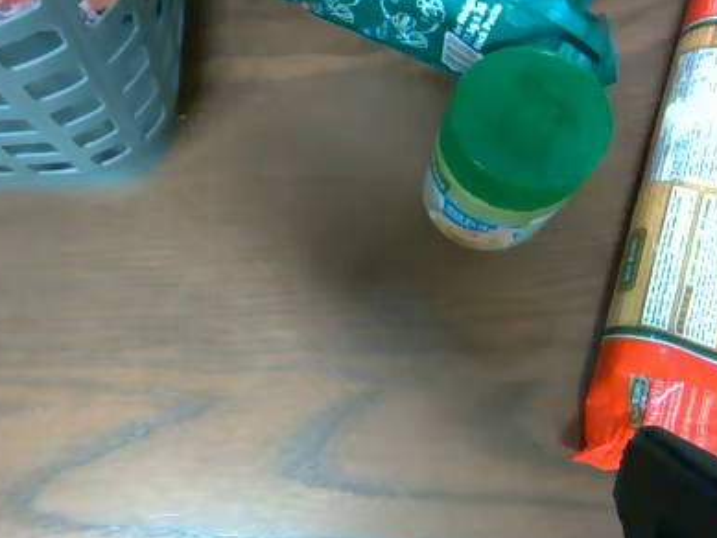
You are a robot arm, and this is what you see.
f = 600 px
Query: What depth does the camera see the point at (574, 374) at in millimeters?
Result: Looks like 304 millimetres.
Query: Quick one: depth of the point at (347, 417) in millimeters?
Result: It's 293 millimetres away.
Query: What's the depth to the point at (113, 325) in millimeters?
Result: It's roughly 300 millimetres from the lens.
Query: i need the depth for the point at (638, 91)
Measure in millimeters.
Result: Depth: 352 millimetres.
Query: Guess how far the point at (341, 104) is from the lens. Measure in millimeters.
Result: The depth is 343 millimetres.
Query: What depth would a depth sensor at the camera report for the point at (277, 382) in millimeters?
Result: The point at (277, 382) sits about 296 millimetres away.
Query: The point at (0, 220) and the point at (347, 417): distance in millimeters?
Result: I'd say 219 millimetres.
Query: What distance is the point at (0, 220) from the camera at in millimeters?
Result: About 313 millimetres from the camera.
